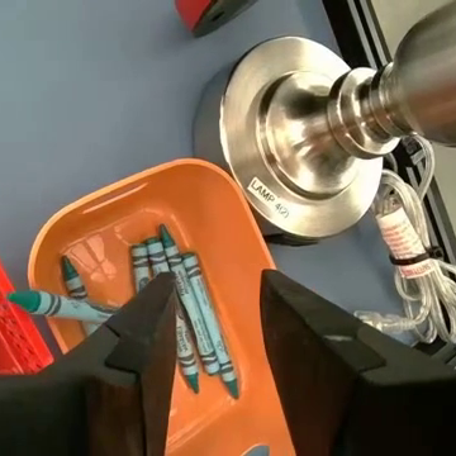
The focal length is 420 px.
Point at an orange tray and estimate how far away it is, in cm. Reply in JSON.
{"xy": [183, 195], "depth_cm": 22.0}
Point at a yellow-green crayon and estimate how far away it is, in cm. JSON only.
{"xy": [157, 257], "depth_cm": 23.1}
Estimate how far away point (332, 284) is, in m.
0.29
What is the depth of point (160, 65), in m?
0.25
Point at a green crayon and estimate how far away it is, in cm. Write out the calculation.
Position in the image: (188, 259)
Endpoints: (188, 254), (236, 398)
Size in the image = sqrt((236 - 188)^2 + (398 - 254)^2) = 152 px
True size ≈ 9.1 cm
Distance = focal length * true size / size in the image = 420 * 9.1 / 152 = 25.1 cm
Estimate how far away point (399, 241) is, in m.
0.28
